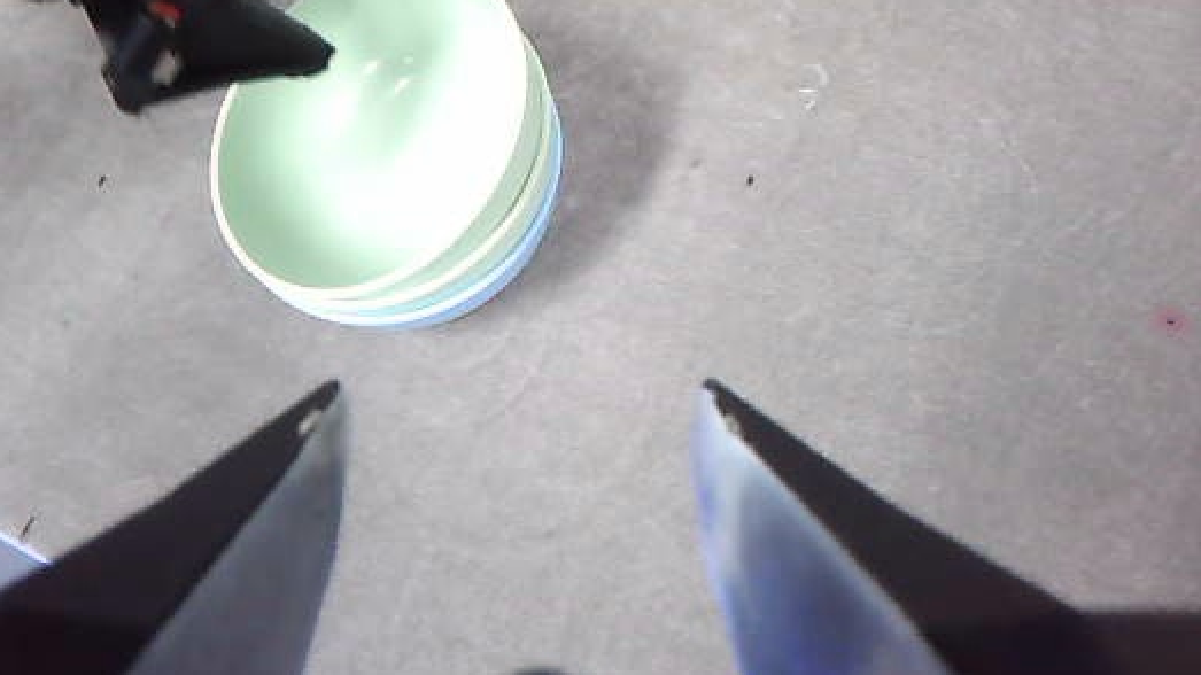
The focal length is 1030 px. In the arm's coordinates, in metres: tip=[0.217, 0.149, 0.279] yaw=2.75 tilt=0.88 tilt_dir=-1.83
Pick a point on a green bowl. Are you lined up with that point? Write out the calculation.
Green bowl: pixel (354, 171)
Where the gripper would land if lowered straight down: (633, 642)
Error right in the image ≈ -0.106 m
Error up in the image ≈ 0.181 m
Image right, in the arm's axes = (cos(yaw), sin(yaw)) = (cos(2.75), sin(2.75)) = (-0.924, 0.382)
Image up, in the arm's axes = (-sin(yaw), cos(yaw)) = (-0.382, -0.924)
Move = error right × image right + error up × image up = -0.106 × (-0.924, 0.382) + 0.181 × (-0.382, -0.924) = (0.029, -0.208) m
Goal = tip + move = (0.217, 0.149) + (0.029, -0.208) = (0.246, -0.059) m
Length of the move = √(0.029² + (-0.208)²) = 0.210 m
Lined up (within 0.02 m)? 0.210 ≥ 0.02, so no
